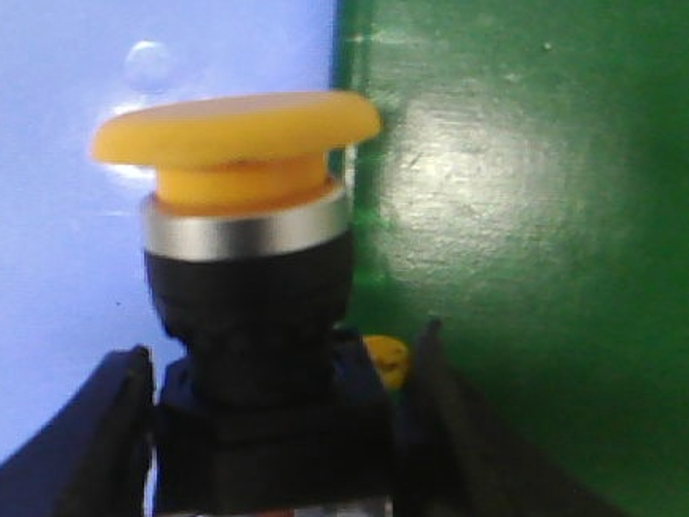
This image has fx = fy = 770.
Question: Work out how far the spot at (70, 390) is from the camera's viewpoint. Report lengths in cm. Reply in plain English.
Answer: The camera is separated from the spot at (70, 390) by 26.1 cm.

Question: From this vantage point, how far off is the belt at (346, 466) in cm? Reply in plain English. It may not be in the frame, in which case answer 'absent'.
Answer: absent

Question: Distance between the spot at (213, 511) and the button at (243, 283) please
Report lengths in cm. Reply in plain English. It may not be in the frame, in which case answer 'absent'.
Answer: The distance of the spot at (213, 511) from the button at (243, 283) is about 3.3 cm.

